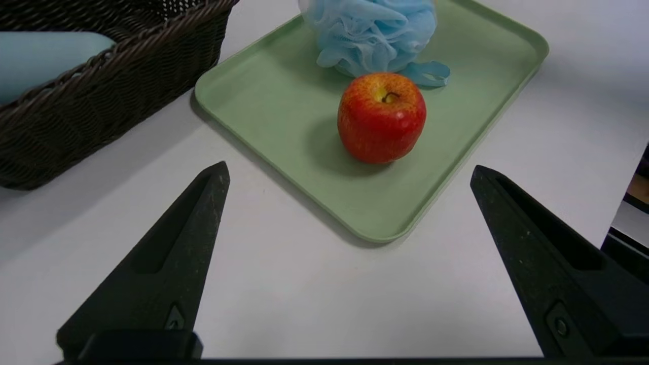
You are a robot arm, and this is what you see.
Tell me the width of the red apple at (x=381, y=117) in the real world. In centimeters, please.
Around 7.5 cm
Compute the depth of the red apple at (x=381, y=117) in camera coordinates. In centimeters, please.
Around 26.5 cm
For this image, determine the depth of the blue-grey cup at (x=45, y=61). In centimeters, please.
Around 26.3 cm
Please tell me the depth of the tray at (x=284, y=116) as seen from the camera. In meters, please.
Around 0.344 m
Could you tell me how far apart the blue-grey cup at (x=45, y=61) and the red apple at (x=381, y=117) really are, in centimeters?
Around 27.6 cm
